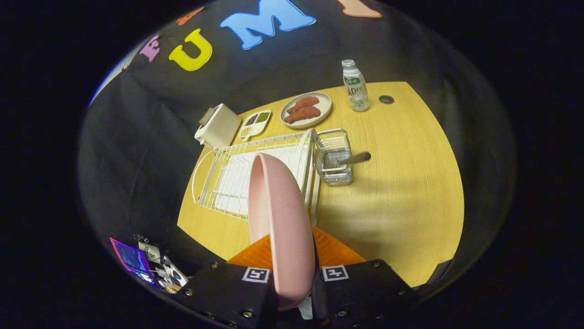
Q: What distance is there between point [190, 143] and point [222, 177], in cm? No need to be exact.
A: 73 centimetres
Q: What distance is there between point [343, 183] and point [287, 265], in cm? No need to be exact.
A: 28 centimetres
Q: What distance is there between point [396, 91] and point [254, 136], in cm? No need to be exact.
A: 60 centimetres
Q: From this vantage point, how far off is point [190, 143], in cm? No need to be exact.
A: 95 centimetres
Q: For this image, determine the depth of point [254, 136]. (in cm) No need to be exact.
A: 59 centimetres
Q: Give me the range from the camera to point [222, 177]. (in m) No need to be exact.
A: 0.54 metres
